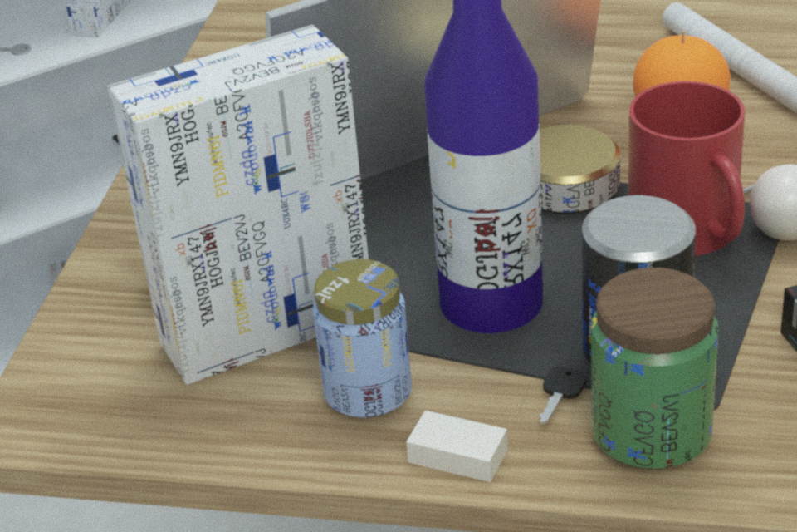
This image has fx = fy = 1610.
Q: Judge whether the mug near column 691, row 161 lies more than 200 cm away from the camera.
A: no
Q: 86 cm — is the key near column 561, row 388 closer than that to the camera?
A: no
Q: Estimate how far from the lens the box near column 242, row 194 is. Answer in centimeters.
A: 107.0 cm
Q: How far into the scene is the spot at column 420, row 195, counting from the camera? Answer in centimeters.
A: 130.4 cm
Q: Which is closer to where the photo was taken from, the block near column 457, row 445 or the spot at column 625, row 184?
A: the block near column 457, row 445
